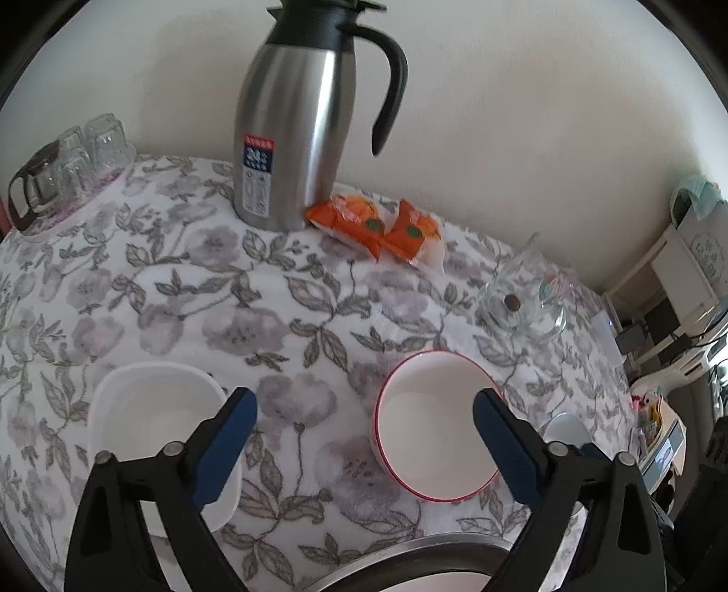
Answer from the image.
Operator: Can you tell how far the red-rimmed white bowl seen at column 432, row 423 is from the camera in mm?
Robot: 236 mm
Operator: What's the distance between the floral-clothed desk seen at column 191, row 283 and the red-rimmed white bowl seen at column 432, row 423 in mm?
Robot: 269 mm
Operator: The spot at pixel column 405, row 334: more than 200 mm from the lens or not?
Robot: Yep
Operator: What's the depth of the floral-clothed desk seen at column 191, row 283 in this frame in mm?
Robot: 240 mm
Operator: Range to the spot at pixel column 372, row 484 in mm?
Robot: 195 mm
Operator: Would you say the spot at pixel column 511, row 338 or the spot at pixel column 430, row 354 is farther from the camera?
Robot: The spot at pixel column 511, row 338
Operator: Between the spot at pixel column 405, row 334 and the spot at pixel column 372, row 518, what's the distance in mm?
Robot: 177 mm
